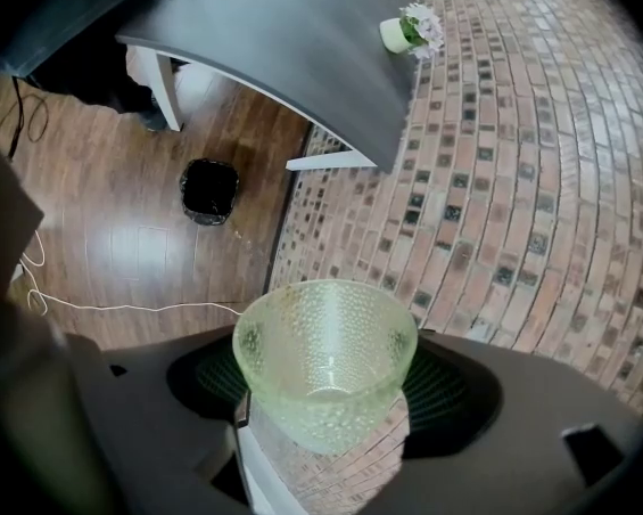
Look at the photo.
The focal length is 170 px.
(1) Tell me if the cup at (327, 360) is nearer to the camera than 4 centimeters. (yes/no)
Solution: No
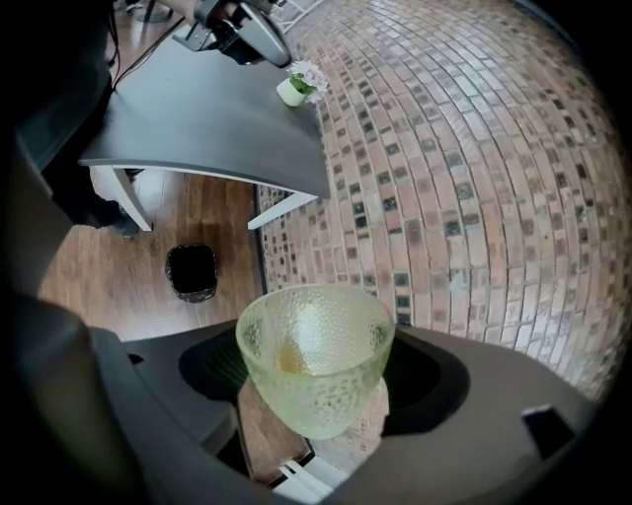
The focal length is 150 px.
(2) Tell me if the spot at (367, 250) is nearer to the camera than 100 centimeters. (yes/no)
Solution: Yes
